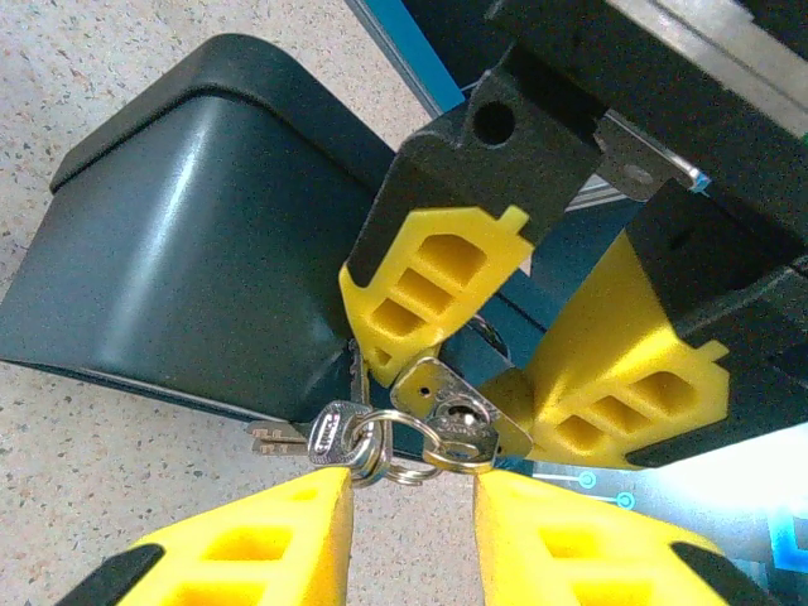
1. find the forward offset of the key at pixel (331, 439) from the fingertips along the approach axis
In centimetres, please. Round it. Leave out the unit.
1
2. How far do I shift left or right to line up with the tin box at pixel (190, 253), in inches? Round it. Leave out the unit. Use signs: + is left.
2
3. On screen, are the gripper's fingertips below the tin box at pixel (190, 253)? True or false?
True
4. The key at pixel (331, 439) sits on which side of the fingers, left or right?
left
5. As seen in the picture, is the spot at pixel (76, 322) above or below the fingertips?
Above
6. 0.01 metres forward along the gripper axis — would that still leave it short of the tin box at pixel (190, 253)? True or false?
True
